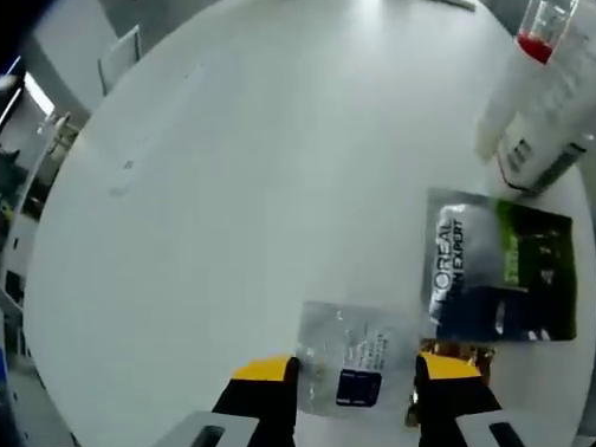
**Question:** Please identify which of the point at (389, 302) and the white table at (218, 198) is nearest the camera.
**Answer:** the point at (389, 302)

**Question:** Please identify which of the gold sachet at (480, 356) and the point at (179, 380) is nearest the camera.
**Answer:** the gold sachet at (480, 356)

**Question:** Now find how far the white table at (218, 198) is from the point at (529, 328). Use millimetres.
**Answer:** roughly 288 millimetres

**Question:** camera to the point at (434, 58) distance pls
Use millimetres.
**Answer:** roughly 256 millimetres

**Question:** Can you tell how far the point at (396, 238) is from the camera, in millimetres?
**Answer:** roughly 172 millimetres

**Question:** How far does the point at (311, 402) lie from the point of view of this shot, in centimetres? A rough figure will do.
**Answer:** roughly 11 centimetres

